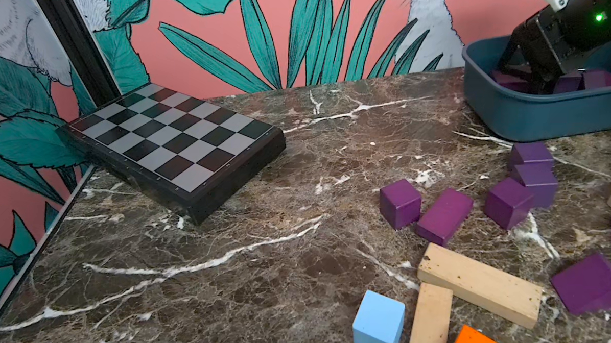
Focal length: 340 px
To bring the purple cube at x=400, y=200 to the middle of the view, should the viewport pan right or left?
Answer: right
Is the dark blue storage bin at x=522, y=117 closer to the right or left edge of the photo?
Answer: right
